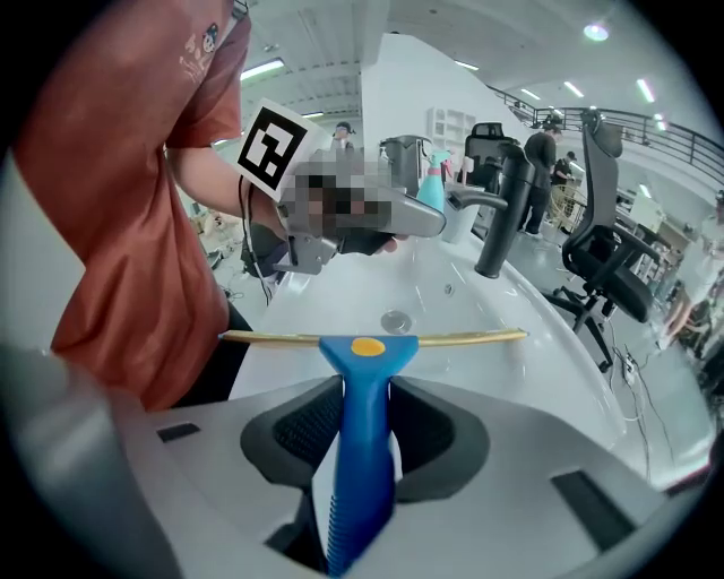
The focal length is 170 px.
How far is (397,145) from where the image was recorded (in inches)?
81.23

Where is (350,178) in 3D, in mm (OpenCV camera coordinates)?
(-11, -79, 107)

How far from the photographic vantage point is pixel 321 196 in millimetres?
115

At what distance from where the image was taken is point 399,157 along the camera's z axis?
2.15 m

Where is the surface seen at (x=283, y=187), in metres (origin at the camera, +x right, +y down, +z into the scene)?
(-0.062, -0.079, 0.111)

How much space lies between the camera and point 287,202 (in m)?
0.12

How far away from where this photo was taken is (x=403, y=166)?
227.5cm

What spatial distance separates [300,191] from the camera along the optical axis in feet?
0.37

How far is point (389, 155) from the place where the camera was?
223.2 centimetres

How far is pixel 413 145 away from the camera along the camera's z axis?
6.592 feet

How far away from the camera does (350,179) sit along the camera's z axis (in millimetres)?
107

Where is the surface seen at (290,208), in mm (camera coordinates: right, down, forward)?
(-59, -65, 121)

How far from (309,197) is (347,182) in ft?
0.10
